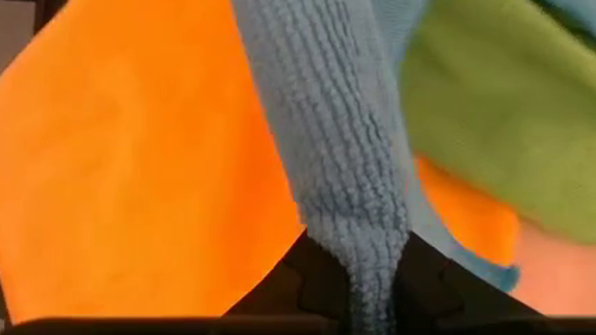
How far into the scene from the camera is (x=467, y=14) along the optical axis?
7.92 inches

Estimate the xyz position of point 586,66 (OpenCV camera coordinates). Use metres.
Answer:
(0.122, -0.042, 0.184)

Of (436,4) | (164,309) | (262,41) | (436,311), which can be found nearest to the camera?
(436,311)

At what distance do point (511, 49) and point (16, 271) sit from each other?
0.28 metres

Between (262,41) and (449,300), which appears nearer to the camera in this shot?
(449,300)

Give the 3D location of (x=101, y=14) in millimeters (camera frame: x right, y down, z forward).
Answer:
(-111, -87, 257)

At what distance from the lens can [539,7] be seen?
0.639 ft

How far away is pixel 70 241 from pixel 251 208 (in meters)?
0.10

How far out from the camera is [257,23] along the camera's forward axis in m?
0.08

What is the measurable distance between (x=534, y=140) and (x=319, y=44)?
0.16m

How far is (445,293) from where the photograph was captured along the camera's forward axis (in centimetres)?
6.5

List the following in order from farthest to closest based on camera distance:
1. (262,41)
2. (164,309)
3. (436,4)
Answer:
(164,309) > (436,4) > (262,41)

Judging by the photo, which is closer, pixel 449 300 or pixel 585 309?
pixel 449 300

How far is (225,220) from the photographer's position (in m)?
0.24

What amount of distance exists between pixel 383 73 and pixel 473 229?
15.8 cm

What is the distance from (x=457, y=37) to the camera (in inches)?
8.11

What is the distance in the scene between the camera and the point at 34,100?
260mm

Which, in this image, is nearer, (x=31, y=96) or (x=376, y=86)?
(x=376, y=86)

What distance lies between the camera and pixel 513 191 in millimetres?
213

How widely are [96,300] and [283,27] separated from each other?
0.22m

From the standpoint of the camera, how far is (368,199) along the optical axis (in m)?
0.08

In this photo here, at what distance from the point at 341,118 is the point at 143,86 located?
0.650ft

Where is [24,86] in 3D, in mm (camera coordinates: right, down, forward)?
(-156, -47, 261)
